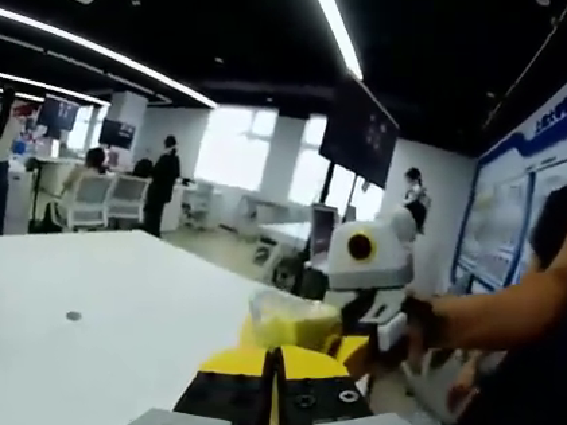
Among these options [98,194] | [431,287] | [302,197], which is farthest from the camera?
[302,197]

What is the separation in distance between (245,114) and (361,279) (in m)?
5.343

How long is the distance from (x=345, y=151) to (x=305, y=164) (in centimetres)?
379.0

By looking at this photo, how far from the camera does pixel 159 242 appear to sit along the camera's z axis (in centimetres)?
120.8

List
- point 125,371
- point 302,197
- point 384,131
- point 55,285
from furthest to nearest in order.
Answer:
point 302,197 > point 384,131 > point 55,285 > point 125,371

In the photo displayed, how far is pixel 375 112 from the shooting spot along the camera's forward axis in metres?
1.143

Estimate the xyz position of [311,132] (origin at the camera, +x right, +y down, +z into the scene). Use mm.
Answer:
(495, -1384, 4800)

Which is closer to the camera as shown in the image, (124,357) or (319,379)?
(319,379)

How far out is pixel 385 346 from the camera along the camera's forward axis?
20.6cm

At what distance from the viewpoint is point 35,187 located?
2.406 meters

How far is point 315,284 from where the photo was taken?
109.1cm

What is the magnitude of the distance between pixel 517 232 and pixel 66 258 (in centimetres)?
297.9

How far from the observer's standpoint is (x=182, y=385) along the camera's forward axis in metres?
0.417

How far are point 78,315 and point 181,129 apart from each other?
567.4 cm

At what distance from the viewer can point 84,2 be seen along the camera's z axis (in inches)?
63.13

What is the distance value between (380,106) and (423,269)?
3.447 m

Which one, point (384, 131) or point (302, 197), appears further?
point (302, 197)

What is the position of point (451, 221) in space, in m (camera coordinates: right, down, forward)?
(2.560, 0.138, 3.801)

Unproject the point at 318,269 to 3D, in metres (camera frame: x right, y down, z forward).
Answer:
(0.133, 0.216, 1.059)

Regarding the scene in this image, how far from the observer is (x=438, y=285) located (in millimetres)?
3767

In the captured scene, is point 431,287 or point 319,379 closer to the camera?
point 319,379

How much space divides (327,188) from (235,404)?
1.206 meters

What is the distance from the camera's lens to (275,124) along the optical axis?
500.0 cm
